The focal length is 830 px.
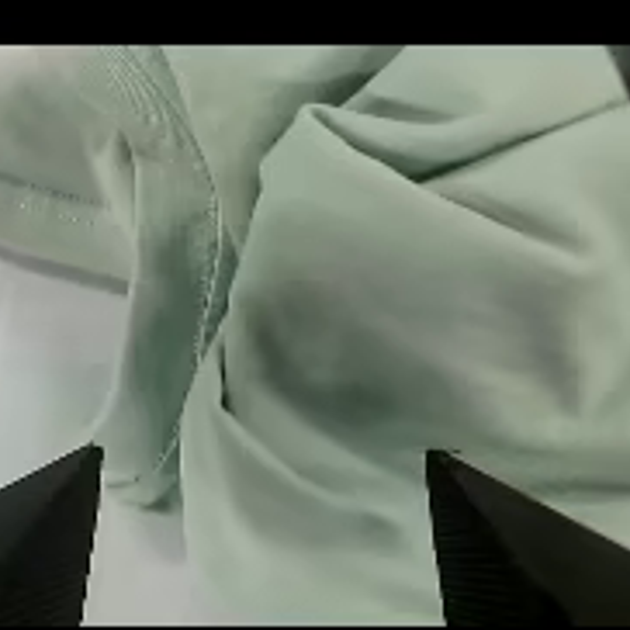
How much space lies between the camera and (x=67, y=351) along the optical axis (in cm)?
24.0

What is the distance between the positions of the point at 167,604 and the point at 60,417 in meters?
0.062

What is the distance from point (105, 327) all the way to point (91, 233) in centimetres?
2.7

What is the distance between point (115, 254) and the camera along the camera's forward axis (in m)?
0.234

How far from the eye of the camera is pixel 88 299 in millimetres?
242

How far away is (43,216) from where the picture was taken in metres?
0.239

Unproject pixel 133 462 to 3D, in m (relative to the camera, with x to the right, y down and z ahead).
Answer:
(-0.049, 0.040, 0.223)

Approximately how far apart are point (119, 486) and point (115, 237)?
2.77 inches

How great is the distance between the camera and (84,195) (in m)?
0.236

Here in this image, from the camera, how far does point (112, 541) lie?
0.759 feet

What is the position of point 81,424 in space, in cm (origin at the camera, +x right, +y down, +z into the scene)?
(-6.7, 3.2, 23.7)

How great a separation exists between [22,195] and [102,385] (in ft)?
0.198

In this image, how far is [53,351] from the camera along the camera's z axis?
240 millimetres

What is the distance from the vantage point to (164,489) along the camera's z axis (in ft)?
0.743

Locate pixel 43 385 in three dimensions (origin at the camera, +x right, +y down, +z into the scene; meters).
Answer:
(-0.079, 0.021, 0.239)

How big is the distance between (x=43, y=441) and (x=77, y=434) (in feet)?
0.035

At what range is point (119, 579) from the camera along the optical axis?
9.04 inches
